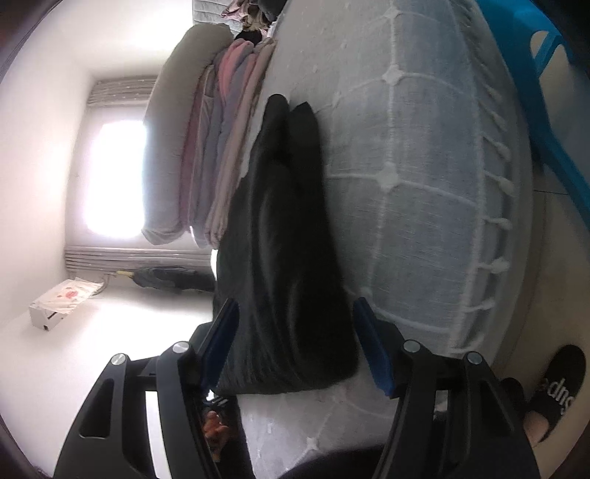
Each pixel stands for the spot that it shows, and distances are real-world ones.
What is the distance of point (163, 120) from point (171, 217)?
412 millimetres

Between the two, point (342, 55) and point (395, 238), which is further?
point (342, 55)

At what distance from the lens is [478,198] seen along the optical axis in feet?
0.28

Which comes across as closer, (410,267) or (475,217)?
(475,217)

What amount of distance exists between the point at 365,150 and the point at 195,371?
0.518 feet

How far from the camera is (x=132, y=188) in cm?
213.2

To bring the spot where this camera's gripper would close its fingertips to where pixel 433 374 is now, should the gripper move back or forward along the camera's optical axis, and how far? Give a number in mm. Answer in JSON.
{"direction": "back", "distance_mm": 71}

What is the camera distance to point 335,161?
0.577 ft

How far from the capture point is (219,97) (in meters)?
0.63

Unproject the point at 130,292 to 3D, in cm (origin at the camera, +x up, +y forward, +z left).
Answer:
(-54.6, 210.5, 195.8)

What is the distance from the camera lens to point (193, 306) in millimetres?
2283

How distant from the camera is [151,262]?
229.0cm

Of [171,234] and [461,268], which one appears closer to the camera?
[461,268]

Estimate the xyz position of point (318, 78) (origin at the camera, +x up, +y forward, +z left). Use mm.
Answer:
(199, 217, -25)

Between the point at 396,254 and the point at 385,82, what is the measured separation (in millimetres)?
118

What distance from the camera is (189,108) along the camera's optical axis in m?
0.62

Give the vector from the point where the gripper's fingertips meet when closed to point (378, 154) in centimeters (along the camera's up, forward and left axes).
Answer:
(9.5, 0.2, -5.1)

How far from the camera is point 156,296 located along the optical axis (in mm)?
2220

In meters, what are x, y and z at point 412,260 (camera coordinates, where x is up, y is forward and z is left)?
(-0.008, 0.113, -0.063)

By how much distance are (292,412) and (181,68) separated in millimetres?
901

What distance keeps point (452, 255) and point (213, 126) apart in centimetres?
81.9

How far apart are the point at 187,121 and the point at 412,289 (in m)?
0.84

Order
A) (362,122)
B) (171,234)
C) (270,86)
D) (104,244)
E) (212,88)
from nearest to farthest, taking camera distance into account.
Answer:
(362,122)
(270,86)
(212,88)
(171,234)
(104,244)

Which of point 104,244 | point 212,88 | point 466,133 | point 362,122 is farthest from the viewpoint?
point 104,244

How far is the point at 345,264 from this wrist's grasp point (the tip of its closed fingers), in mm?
49

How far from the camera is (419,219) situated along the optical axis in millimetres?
109

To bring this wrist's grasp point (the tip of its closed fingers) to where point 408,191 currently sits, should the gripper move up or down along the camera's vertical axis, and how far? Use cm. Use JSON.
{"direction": "up", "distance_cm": 6.6}
